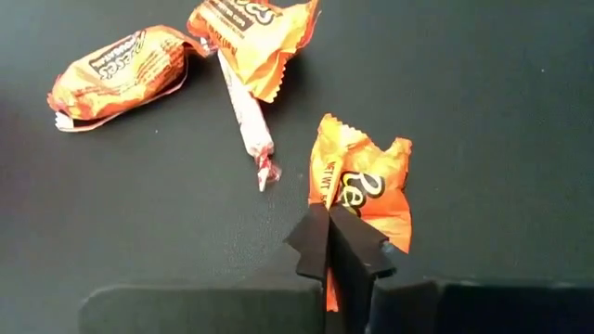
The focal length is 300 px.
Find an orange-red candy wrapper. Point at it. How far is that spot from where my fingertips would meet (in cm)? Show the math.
Where the fingertips would meet: pixel (327, 222), depth ≈ 11.0 cm
Orange-red candy wrapper: pixel (357, 172), depth ≈ 11.2 cm
Forward = object depth - fingertip depth = 11.2 - 11.0 = 0.2 cm
Right of the fingertips ≈ 1.2 cm
Down from the fingertips ≈ -1.8 cm
Straight-line distance = √(forward² + right² + down²) = √(0.2² + 1.2² + (-1.8)²) = 2.2 cm
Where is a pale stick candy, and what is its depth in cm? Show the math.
Position in the image: (258, 143)
Edge pixels: (237, 122), (262, 113)
Size in pixels = √((262 - 237)² + (122 - 113)²) = 27 px
Actual size ≈ 1.2 cm
Depth = focal length × actual size / size in pixels = 300 × 1.2 / 27 = 13.3 cm
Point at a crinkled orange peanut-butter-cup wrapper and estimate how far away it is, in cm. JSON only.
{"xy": [258, 32], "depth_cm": 13.1}
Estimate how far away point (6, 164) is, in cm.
14.0
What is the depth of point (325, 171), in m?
0.11
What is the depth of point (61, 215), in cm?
12.9
